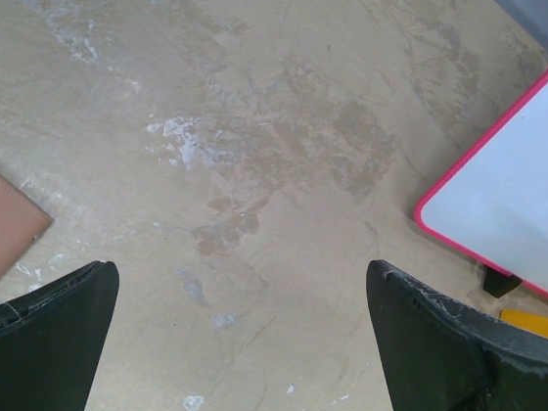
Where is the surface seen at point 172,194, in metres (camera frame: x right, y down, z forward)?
(-0.083, -0.009, 0.342)

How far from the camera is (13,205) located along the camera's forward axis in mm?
286

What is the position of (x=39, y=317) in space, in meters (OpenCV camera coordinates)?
(-0.053, 0.025, 0.094)

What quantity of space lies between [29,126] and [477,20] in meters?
0.463

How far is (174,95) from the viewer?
34.8 centimetres

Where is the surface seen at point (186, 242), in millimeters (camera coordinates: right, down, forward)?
(-72, 30, 343)

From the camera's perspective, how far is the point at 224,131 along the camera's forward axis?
1.182 ft

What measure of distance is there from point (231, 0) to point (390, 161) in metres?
0.212

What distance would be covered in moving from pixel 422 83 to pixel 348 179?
136mm

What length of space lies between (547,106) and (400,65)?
0.146m

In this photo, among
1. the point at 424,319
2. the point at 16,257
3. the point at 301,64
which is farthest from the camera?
the point at 301,64

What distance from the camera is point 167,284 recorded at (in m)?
0.336

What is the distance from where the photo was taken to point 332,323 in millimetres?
384

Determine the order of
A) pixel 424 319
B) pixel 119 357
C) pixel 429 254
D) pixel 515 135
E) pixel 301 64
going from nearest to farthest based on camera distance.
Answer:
1. pixel 424 319
2. pixel 119 357
3. pixel 515 135
4. pixel 301 64
5. pixel 429 254

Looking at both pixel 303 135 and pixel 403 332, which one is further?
pixel 303 135

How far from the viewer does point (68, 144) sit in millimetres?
317

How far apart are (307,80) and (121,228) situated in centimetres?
21.2

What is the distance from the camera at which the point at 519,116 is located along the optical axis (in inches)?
13.01

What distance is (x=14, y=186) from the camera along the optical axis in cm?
29.2

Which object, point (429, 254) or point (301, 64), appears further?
point (429, 254)

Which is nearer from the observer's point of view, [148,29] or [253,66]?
[148,29]

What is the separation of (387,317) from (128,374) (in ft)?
0.861

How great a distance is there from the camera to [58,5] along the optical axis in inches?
12.65
